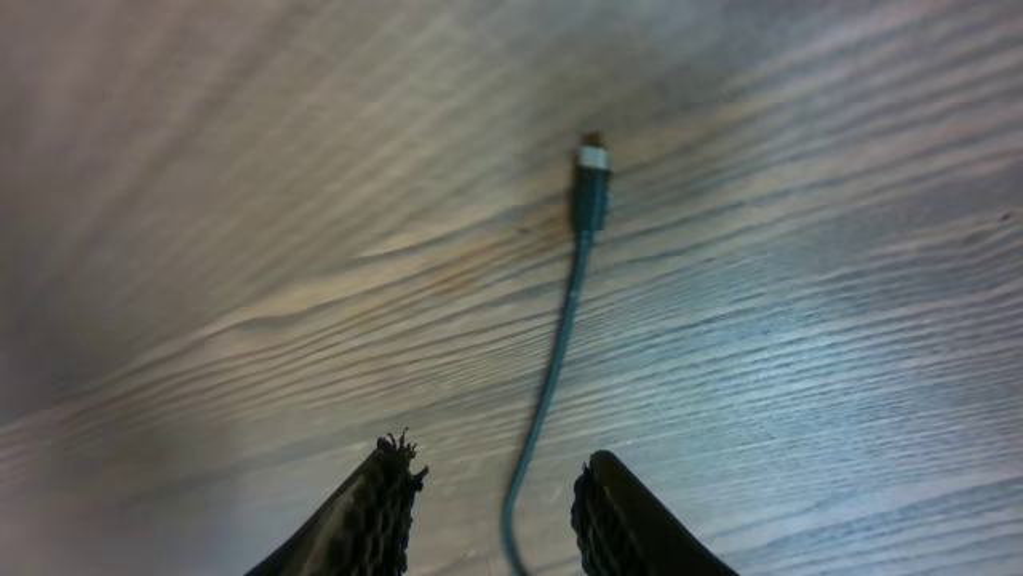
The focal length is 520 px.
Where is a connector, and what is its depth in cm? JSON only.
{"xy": [592, 160], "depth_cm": 17.1}
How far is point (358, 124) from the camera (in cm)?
18.7
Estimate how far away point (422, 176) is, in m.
0.190
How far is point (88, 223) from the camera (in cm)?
23.7
